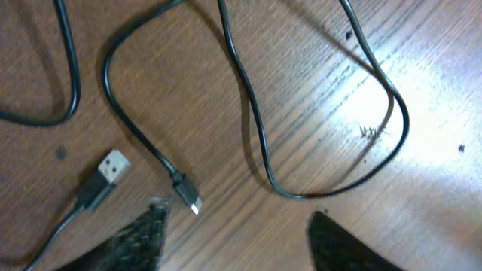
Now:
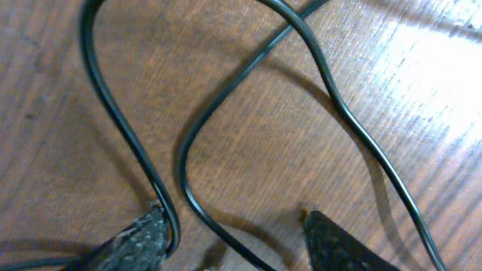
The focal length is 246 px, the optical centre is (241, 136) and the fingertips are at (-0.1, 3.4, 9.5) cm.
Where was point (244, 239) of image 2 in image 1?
[147, 133]
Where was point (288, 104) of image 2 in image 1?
[201, 39]
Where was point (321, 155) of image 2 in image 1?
[216, 83]
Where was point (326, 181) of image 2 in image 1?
[215, 104]
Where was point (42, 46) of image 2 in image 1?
out of view
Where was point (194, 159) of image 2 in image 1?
[118, 60]
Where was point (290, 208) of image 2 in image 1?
[185, 117]
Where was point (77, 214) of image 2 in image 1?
out of view
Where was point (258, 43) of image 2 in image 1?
out of view
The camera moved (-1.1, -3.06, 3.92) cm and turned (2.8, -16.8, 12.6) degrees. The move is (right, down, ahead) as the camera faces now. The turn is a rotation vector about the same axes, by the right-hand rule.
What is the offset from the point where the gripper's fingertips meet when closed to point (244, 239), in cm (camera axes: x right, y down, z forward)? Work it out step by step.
Match in image 1: (147, 133)
Lens distortion: small
Without the rotation = (147, 133) rotated by (-2.8, 16.8, -12.6) degrees = (225, 157)
Parallax in y = 157 - 239 = -82 px
Pixels from centre = 157 - 136 = 21 px
Depth = (focal length * move down - pixels from centre * move ahead) / parallax = (246 * (-3.06) - 21 * 3.92) / (-82) = (-752.76 - 82.32) / (-82) = -835.08 / (-82) = 10.2 cm
Right of the camera = (x - centre x) * depth / focal length = (244 - 241) * 10.2 / 246 = 0.1 cm
Down from the camera = (y - centre y) * depth / focal length = (239 - 136) * 10.2 / 246 = 4.3 cm
Offset = (right, down, depth) - fingertips = (0.1, 4.3, 10.2) - (-0.1, 3.4, 9.5) = (0.2, 0.9, 0.7) cm
Between the fingers? maybe
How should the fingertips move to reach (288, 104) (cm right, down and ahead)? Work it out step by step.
Match in image 1: (201, 39)
Lens distortion: small
Without the rotation = (201, 39) rotated by (-2.8, 16.8, -12.6) degrees = (255, 57)
Parallax in y = 57 - 104 = -47 px
Pixels from centre = 57 - 136 = -79 px
Depth = (focal length * move down - pixels from centre * move ahead) / parallax = (246 * (-3.06) - (-79) * 3.92) / (-47) = (-752.76 - (-309.68)) / (-47) = -443.08 / (-47) = 9.4 cm
Right of the camera = (x - centre x) * depth / focal length = (288 - 241) * 9.4 / 246 = 1.8 cm
Down from the camera = (y - centre y) * depth / focal length = (104 - 136) * 9.4 / 246 = -1.2 cm
Offset = (right, down, depth) - fingertips = (1.8, -1.2, 9.4) - (-0.1, 3.4, 9.5) = (1.9, -4.6, -0.1) cm
Between the fingers? no
